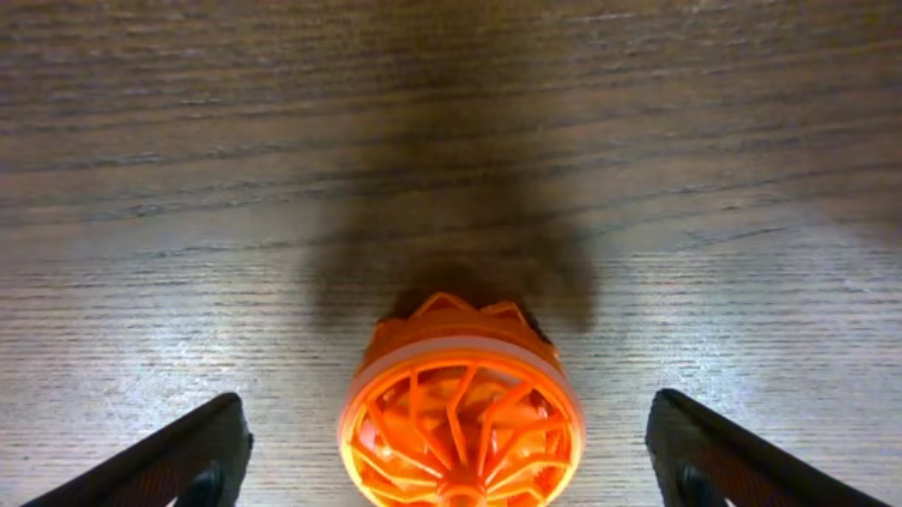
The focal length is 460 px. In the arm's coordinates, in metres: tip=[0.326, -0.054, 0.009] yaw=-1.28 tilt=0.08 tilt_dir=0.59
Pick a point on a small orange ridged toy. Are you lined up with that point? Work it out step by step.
Small orange ridged toy: at (461, 424)
Going straight down, the gripper lands at: (448, 416)
Gap right in the image ≈ 0.003 m
Gap up in the image ≈ 0.003 m
Image right, in the arm's axes = (cos(yaw), sin(yaw)) = (cos(-1.28), sin(-1.28)) = (0.287, -0.958)
Image up, in the arm's axes = (-sin(yaw), cos(yaw)) = (0.958, 0.287)
Move = gap right × image right + gap up × image up = 0.003 × (0.287, -0.958) + 0.003 × (0.958, 0.287) = (0.004, -0.002) m
New position = tip + move = (0.326, -0.054) + (0.004, -0.002) = (0.330, -0.056) m
Length of the move = √(0.004² + (-0.002)²) = 0.004 m
Lined up (within 0.02 m)? 0.004 < 0.02, so yes
